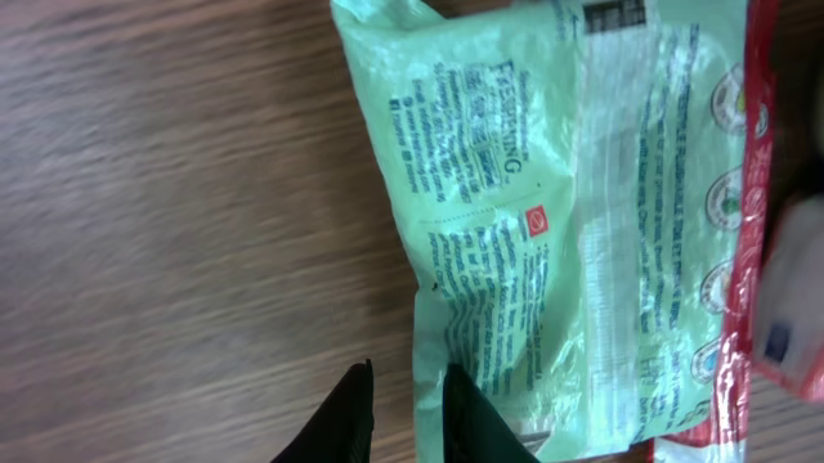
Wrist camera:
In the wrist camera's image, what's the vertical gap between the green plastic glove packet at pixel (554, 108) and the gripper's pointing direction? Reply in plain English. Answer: In the end effector frame, the vertical misalignment between the approach axis and the green plastic glove packet is 59 mm up.
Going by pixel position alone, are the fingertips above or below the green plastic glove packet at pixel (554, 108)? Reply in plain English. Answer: In the picture, the fingertips are below the green plastic glove packet at pixel (554, 108).
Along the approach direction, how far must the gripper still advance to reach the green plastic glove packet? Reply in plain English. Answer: Depth-wise, along the approach, the green plastic glove packet lies in front of the fingers by 14 mm.
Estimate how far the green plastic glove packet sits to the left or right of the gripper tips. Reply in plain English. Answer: Laterally, the green plastic glove packet lies away from the gripper tips by 29 mm right.
